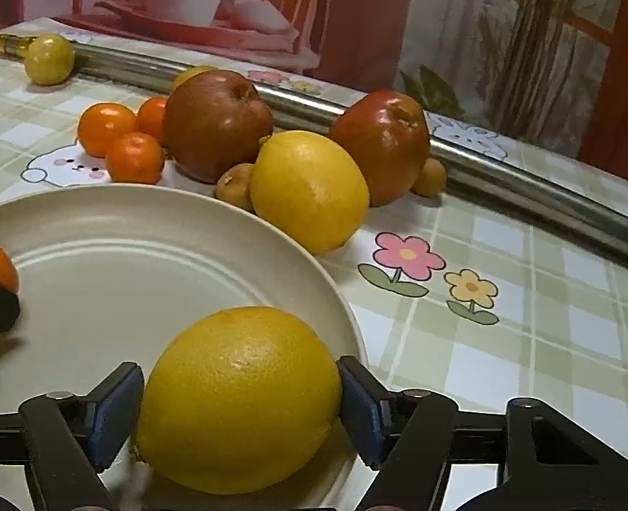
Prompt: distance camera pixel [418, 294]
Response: About 0.266m

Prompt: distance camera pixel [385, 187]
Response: About 0.301m

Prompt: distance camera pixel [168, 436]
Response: About 0.117m

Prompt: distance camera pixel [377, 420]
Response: About 0.108m

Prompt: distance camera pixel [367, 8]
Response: About 0.654m

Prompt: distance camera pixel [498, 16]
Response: About 0.610m

